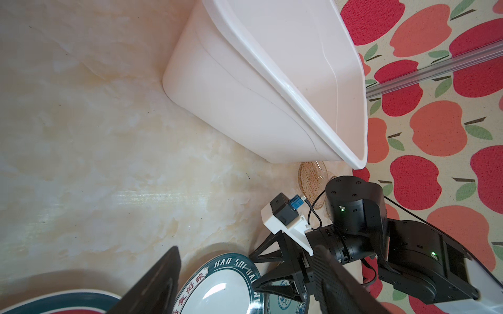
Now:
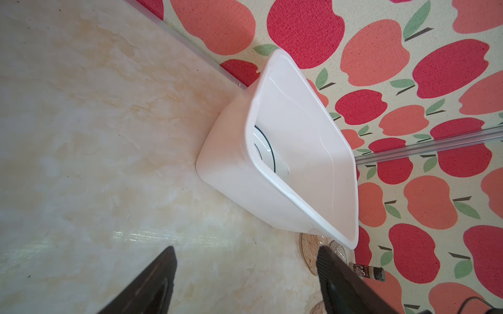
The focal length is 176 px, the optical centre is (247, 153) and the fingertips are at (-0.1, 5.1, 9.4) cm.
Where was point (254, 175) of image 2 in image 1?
[233, 61]
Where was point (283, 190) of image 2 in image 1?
[272, 73]
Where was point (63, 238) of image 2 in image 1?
out of view
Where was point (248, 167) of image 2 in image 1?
[222, 43]
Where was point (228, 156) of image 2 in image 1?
[193, 42]
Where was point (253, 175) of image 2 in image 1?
[232, 62]
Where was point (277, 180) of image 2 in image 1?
[262, 58]
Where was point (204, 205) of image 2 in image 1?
[181, 134]
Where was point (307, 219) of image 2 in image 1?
[307, 133]
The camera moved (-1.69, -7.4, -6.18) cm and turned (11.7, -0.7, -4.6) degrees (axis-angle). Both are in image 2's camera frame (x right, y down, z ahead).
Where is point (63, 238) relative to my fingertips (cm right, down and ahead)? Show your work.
In image 1: out of view, so can't triangulate
Depth ≈ 20.9 cm
Right of the camera ≈ -21.9 cm
Down from the camera ≈ 9.5 cm
From the fingertips = (right, down, depth) - fingertips = (-21.9, 9.5, 20.9) - (-0.1, 5.1, 9.4) = (-21.8, 4.4, 11.5) cm
Is that point where the fingertips would close? no
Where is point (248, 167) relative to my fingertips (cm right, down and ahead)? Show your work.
In image 1: (222, 43)
Lens distortion: small
Without the rotation = (222, 43) rotated by (-11.7, 0.7, 4.6) degrees = (233, 87)
Disparity in y = 87 - 167 = -80 px
Pixels from centre = 87 - 153 = -66 px
Depth = (focal length * move down - pixels from centre * move ahead) / disparity = (176 * (-7.4) - (-66) * (-6.18)) / (-80) = (-1302.4 - 407.88) / (-80) = -1710.28 / (-80) = 21.4 cm
Right of the camera = (x - centre x) * depth / focal length = (248 - 247) * 21.4 / 176 = 0.1 cm
Down from the camera = (y - centre y) * depth / focal length = (167 - 153) * 21.4 / 176 = 1.7 cm
From the fingertips = (right, down, depth) - fingertips = (0.1, 1.7, 21.4) - (-0.1, 5.1, 9.4) = (0.2, -3.4, 12.0) cm
Is that point where the fingertips would close? no
